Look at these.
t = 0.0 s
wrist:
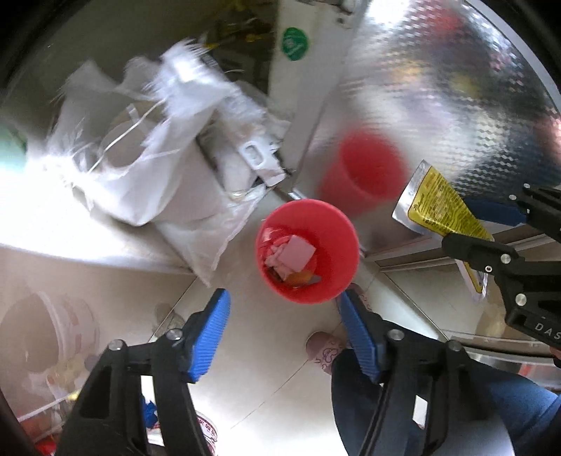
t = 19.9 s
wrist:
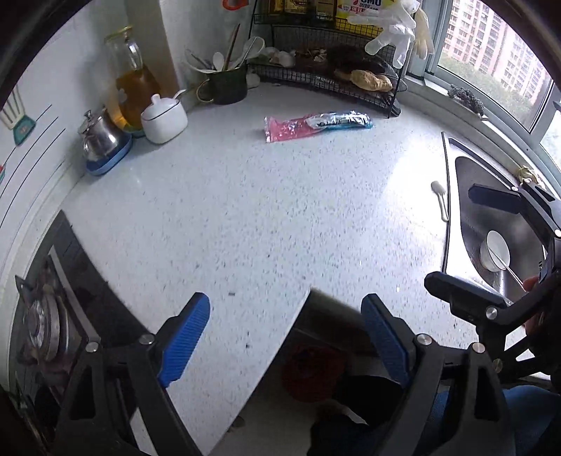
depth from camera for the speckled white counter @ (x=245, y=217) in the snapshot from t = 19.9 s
About 10.4 inches
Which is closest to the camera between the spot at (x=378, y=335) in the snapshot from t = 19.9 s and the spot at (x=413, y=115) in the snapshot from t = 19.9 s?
The spot at (x=378, y=335) in the snapshot from t = 19.9 s
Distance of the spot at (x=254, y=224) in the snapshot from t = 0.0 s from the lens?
About 26.1 inches
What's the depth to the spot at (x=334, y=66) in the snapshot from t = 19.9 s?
About 15.4 inches
